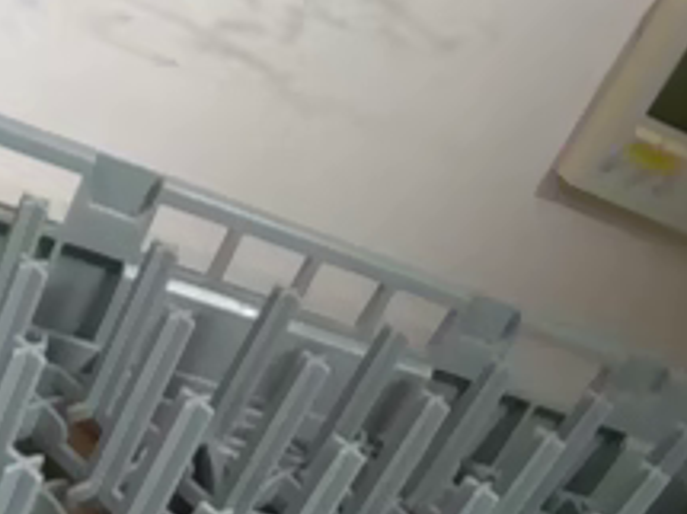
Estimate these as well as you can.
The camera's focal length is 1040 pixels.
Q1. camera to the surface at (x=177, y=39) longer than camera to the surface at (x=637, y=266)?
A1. nope

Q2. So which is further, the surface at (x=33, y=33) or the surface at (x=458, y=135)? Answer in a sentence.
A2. Checking the surface at (x=33, y=33) against the surface at (x=458, y=135), the farther from the camera turns out to be the surface at (x=458, y=135).

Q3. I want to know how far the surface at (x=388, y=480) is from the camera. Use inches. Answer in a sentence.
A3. The distance from the camera to the surface at (x=388, y=480) is 16.9 in.

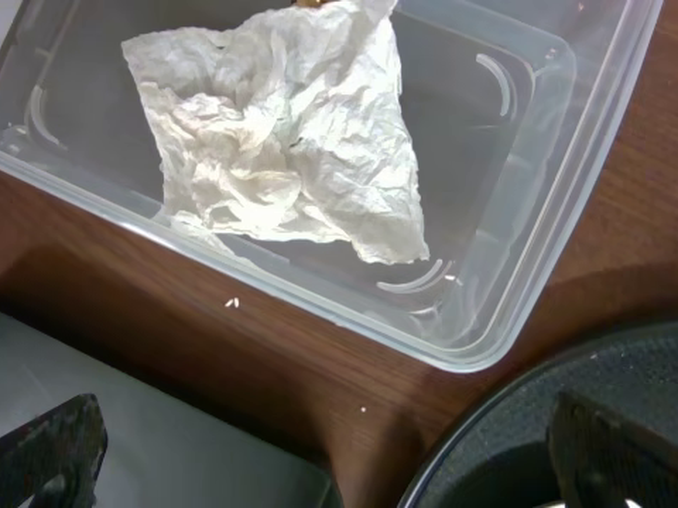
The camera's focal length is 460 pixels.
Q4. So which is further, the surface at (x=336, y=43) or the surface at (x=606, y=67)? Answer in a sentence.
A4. Checking the surface at (x=336, y=43) against the surface at (x=606, y=67), the farther from the camera turns out to be the surface at (x=336, y=43).

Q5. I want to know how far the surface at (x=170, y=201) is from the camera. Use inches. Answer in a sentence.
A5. The distance from the camera to the surface at (x=170, y=201) is 10.3 in.

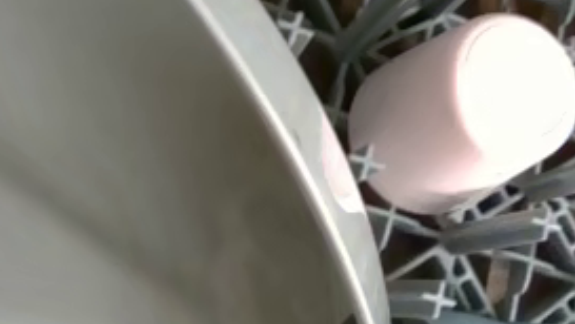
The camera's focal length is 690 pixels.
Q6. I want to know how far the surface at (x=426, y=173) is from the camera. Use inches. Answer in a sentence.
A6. The distance from the camera to the surface at (x=426, y=173) is 10.6 in.

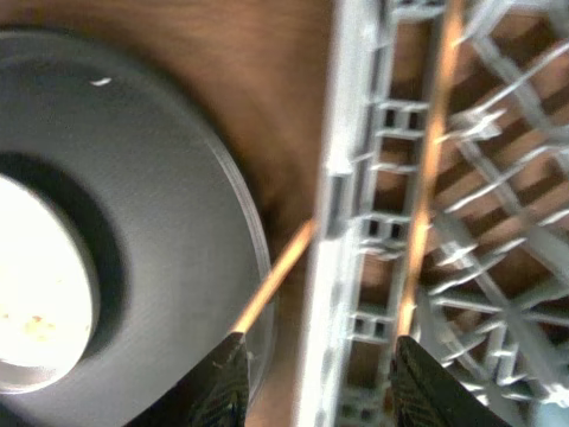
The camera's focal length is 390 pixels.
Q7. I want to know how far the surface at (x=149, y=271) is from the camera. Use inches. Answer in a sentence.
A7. The distance from the camera to the surface at (x=149, y=271) is 12.2 in.

